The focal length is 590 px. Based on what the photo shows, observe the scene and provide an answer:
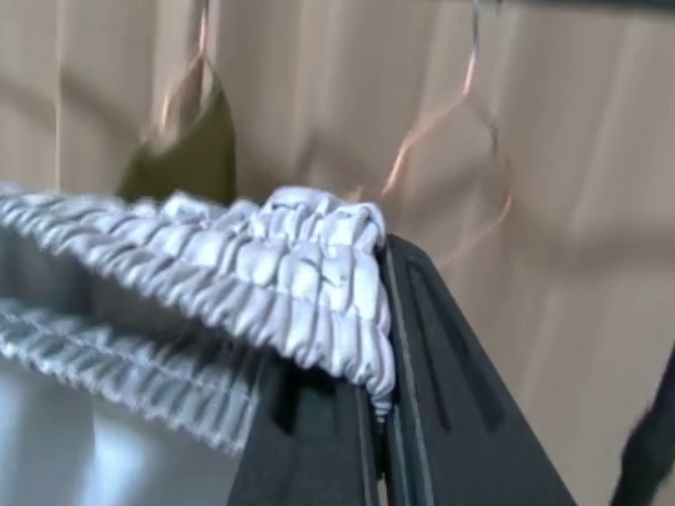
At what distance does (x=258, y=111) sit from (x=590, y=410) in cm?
54.1

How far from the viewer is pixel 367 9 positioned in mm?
644

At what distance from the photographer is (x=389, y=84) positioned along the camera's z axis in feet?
2.160

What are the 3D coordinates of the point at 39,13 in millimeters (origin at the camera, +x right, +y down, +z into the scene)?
(-369, -295, 718)

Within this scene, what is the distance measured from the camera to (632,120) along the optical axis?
2.001 ft

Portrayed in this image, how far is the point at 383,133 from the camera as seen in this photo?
0.677 metres

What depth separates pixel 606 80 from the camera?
60.7 cm

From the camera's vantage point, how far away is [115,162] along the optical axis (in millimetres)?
750

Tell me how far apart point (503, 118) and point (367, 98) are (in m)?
0.151

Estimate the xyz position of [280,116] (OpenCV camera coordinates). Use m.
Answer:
(-0.070, -0.164, 0.717)

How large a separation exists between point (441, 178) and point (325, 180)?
0.453ft

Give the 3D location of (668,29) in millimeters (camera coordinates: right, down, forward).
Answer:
(320, -216, 580)

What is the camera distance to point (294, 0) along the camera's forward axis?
671 millimetres

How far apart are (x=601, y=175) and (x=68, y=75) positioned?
0.630 metres

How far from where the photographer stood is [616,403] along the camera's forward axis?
698 mm

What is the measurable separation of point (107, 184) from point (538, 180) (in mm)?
531

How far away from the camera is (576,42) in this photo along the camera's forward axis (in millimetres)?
606

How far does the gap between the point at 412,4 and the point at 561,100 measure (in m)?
0.186
